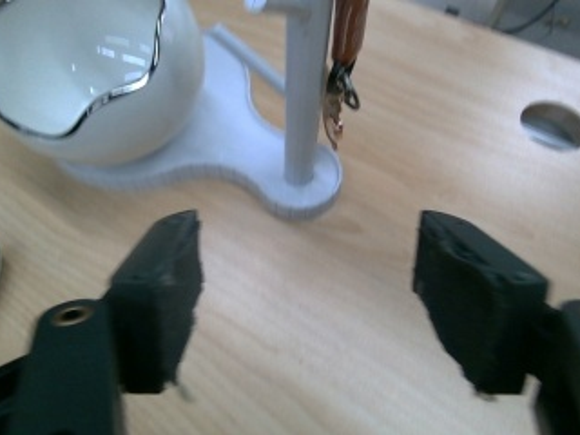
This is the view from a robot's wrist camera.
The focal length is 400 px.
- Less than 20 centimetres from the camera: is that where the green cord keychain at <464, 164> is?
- Not found.
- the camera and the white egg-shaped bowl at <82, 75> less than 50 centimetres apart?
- Yes.
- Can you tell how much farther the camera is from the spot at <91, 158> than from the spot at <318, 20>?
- 6.3 centimetres.
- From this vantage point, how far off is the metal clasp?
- 19.8 centimetres.
